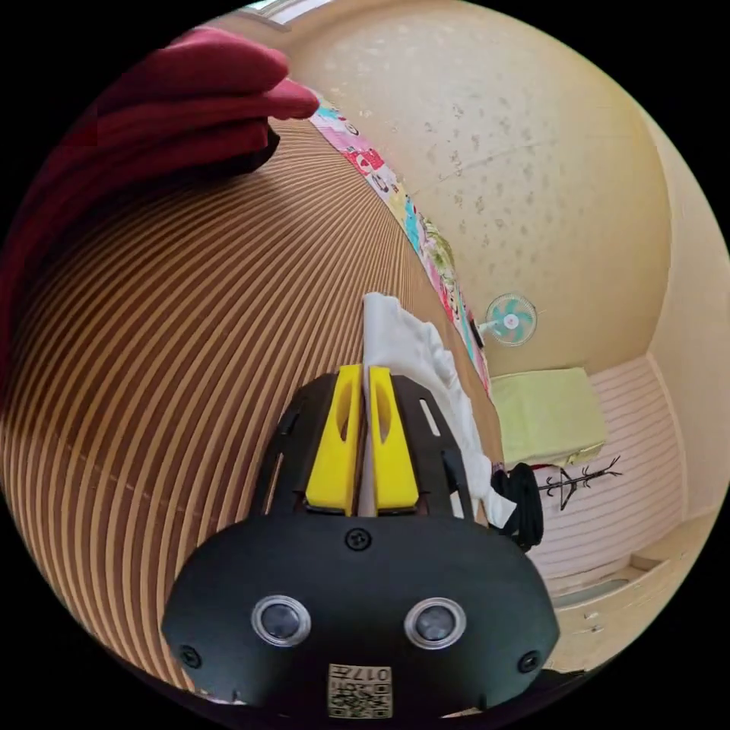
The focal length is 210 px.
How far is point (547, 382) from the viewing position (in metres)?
1.87

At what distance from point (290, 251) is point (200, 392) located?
0.15 m

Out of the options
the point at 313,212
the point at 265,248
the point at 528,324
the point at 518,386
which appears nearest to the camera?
the point at 265,248

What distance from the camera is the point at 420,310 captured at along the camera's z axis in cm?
47.5

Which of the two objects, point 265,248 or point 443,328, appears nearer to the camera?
point 265,248

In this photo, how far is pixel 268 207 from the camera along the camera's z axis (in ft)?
0.51

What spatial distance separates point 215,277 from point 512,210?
1616 millimetres

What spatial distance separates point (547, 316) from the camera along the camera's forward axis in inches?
57.65

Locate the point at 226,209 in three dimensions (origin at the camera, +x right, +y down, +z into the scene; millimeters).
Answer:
(-111, -128, 118)

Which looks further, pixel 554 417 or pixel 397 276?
pixel 554 417

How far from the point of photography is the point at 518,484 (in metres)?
0.69

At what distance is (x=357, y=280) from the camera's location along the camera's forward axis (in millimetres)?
266

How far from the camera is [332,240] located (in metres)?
0.24

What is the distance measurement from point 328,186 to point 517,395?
8.071 feet

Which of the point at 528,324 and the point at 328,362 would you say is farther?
the point at 528,324

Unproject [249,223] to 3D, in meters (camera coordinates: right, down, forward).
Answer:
(-0.098, -0.121, 0.136)

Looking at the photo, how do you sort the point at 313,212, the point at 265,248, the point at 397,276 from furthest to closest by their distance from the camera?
the point at 397,276 → the point at 313,212 → the point at 265,248

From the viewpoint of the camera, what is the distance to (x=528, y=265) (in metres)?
1.19

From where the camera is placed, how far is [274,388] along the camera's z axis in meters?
0.14

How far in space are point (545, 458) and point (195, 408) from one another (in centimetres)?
254.1

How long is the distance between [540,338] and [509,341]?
734 millimetres

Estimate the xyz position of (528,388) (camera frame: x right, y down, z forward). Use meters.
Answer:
(1.753, 0.183, 1.949)

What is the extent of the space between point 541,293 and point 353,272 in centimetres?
185.4
